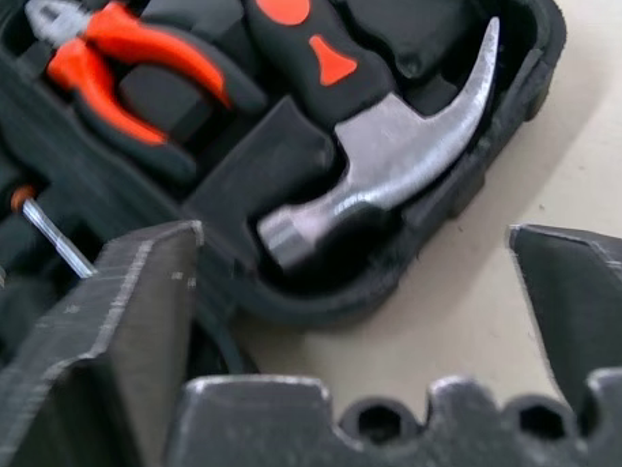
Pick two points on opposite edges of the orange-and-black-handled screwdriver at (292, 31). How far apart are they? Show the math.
True size ≈ 3.0 cm
Edges: (265, 53), (329, 3)
Size in pixels = √((329 − 265)² + (53 − 3)²) = 81 px
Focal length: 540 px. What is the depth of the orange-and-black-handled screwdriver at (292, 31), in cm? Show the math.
Depth = focal length × true size ÷ size in pixels = 540 × 3.0 ÷ 81 = 20.0 cm
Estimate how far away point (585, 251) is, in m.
0.080
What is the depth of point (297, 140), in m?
0.177
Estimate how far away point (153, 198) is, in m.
0.181
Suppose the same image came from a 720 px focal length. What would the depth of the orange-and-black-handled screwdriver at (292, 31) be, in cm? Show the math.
Depth = focal length × true size ÷ size in pixels = 720 × 3.0 ÷ 81 = 26.7 cm
